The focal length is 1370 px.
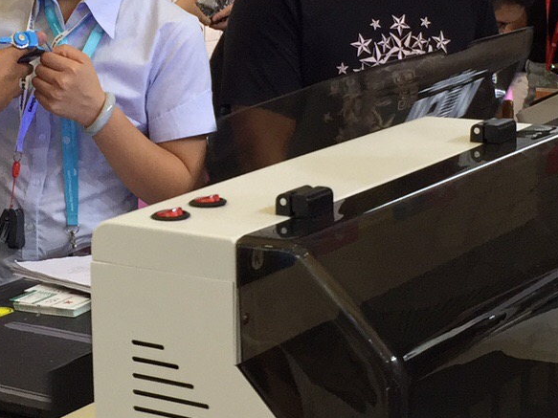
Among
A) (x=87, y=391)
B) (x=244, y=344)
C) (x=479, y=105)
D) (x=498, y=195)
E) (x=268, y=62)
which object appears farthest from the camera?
(x=268, y=62)

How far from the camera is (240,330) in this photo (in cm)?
97

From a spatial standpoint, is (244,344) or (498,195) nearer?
(244,344)

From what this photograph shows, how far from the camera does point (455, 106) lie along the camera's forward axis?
1658 millimetres

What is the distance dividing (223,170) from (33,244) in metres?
0.85

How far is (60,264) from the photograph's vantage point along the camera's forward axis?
5.98ft

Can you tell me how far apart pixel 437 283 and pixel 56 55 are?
1.06 metres

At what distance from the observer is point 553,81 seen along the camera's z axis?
3625 mm

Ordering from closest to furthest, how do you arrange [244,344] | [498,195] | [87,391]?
1. [244,344]
2. [498,195]
3. [87,391]

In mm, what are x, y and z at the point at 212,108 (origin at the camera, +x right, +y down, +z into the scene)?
(-110, -167, 2271)

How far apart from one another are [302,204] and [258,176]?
0.50ft

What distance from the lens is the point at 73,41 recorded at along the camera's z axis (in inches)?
86.3

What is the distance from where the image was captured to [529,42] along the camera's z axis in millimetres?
1835

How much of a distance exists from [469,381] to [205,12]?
2.91 metres

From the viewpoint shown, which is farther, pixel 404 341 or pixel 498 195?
pixel 498 195

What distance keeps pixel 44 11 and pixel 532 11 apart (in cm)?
218

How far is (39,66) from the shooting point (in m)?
2.00

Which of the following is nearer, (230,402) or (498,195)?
(230,402)

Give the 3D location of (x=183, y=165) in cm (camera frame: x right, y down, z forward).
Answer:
(-15, -7, 215)

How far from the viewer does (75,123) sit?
217 cm

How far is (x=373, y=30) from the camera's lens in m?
2.27

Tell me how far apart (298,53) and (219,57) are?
0.20 m

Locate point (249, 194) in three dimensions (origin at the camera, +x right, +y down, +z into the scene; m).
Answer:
(-0.02, -0.01, 1.12)
